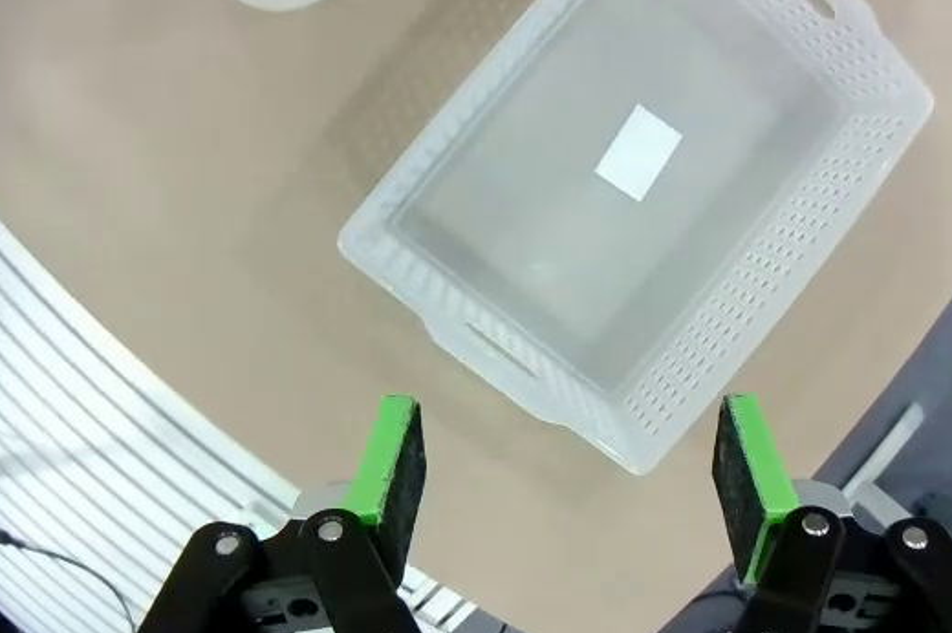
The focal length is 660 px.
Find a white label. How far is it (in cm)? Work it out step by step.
Pixel: (638, 152)
Edge pixels: (615, 187), (660, 120)
Apparent size = √((660 − 615)² + (187 − 120)²) = 81 px
True size ≈ 5.3 cm
Depth = focal length × true size / apparent size = 660 × 5.3 / 81 = 43.2 cm
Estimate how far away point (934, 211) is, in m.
0.456
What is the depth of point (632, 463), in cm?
36.2
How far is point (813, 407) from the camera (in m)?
0.459
